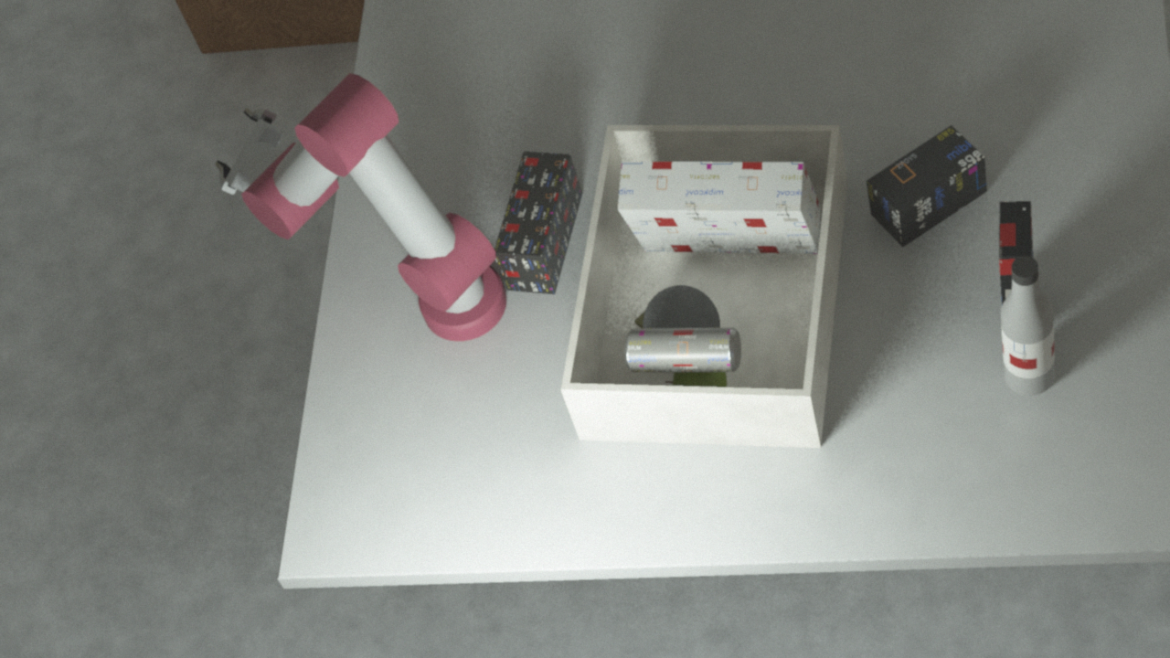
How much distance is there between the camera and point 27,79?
15.125 feet

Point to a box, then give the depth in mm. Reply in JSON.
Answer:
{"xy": [927, 185], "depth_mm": 2805}

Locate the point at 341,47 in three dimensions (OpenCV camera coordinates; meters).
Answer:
(-0.488, -0.563, 4.494)

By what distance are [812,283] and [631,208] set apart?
0.264 metres

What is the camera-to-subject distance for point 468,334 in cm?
288.3

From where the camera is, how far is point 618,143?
2912 millimetres

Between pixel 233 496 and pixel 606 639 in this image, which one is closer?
pixel 606 639

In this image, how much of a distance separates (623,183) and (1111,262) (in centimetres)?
61.4

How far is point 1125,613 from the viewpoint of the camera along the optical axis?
11.549ft

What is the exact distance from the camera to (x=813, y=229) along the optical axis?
282.1 cm

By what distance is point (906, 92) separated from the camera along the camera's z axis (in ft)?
9.798

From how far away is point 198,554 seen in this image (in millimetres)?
3903

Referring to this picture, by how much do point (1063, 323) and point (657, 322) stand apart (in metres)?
0.498

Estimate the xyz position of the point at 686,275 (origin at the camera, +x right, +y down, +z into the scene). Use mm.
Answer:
(131, -69, 2887)

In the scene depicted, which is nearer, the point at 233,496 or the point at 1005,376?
the point at 1005,376

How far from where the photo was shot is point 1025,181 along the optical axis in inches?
113.08

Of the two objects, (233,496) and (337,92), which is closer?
(337,92)

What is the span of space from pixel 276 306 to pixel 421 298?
4.430 feet
